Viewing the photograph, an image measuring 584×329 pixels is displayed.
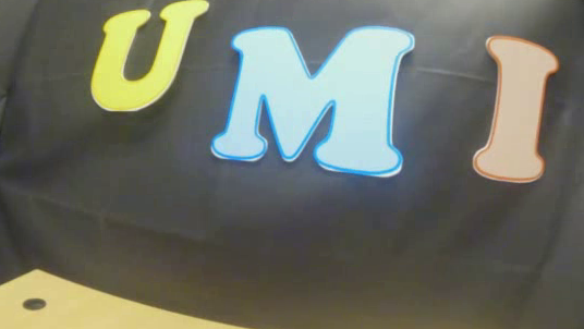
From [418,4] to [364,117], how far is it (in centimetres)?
27.6

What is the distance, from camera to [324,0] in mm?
618

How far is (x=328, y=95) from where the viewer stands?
0.600 meters

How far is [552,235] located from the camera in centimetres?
51.3

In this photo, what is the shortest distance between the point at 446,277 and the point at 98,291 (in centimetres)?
68.2

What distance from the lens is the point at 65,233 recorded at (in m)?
0.713

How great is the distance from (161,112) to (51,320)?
47.7 centimetres

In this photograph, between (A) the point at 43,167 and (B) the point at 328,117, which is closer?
(B) the point at 328,117

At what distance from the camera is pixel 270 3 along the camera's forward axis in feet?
2.099

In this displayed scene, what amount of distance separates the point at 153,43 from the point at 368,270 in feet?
2.213

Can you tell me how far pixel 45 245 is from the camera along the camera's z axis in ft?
2.395

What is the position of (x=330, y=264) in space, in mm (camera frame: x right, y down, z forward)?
(66, 191, 589)

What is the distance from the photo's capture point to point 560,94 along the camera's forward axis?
1.720ft

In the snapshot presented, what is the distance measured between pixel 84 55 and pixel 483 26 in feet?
2.811

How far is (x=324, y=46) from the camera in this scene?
2.003 ft

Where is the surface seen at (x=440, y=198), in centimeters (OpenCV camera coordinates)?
(24.6, 5.7, 55.8)

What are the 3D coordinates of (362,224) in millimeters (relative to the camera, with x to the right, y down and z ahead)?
(117, 111, 581)

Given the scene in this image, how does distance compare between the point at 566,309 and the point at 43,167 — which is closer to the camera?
the point at 566,309

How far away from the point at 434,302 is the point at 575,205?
341 mm

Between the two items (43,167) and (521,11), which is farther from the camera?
(43,167)

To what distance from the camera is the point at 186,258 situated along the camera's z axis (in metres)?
0.643
